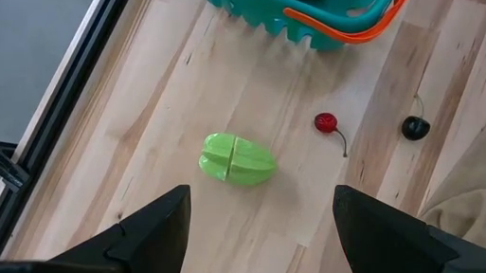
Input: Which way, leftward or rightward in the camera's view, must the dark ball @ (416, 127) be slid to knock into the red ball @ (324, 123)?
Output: leftward
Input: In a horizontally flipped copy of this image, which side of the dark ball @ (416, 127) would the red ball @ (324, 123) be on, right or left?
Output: right
